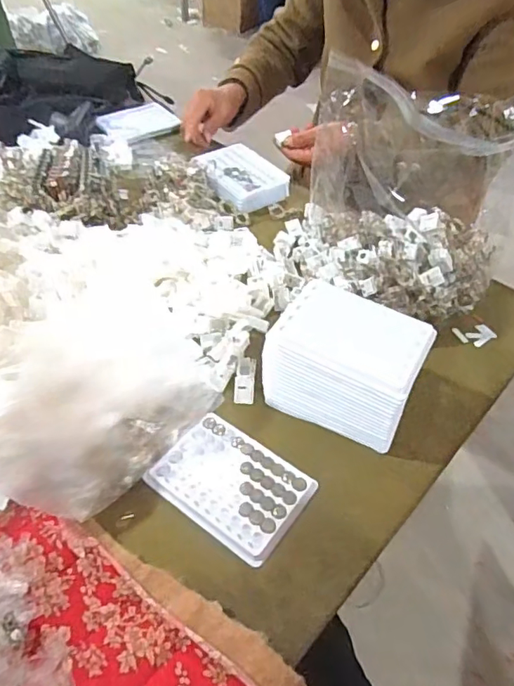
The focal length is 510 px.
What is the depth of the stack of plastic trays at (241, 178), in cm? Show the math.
Edge pixels: (202, 154), (276, 204)
Physical span ≈ 13.6 cm
Span in pixels = √((276 − 202)² + (204 − 154)²) = 89 px
Depth = focal length × physical span ÷ span in pixels = 510 × 13.6 ÷ 89 = 77.9 cm
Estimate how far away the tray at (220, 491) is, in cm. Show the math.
Edge pixels: (173, 446), (287, 531)
Physical span ≈ 12.6 cm
Span in pixels = √((287 − 173)² + (531 − 446)²) = 142 px
Depth = focal length × physical span ÷ span in pixels = 510 × 12.6 ÷ 142 = 45.3 cm
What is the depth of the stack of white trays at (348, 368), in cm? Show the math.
Edge pixels: (267, 332), (410, 392)
Physical span ≈ 14.8 cm
Span in pixels = √((410 − 267)² + (392 − 332)²) = 155 px
Depth = focal length × physical span ÷ span in pixels = 510 × 14.8 ÷ 155 = 48.7 cm
